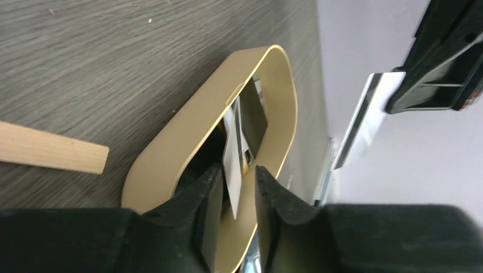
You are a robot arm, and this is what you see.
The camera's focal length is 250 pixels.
<question>Is a small leftward camera yaw a good way to centre the white credit card seen at (383, 82)?</question>
<answer>no</answer>
<question>Does the part of the oval wooden tray seen at (160, 164) fall inside the left half of the frame?</question>
<answer>yes</answer>
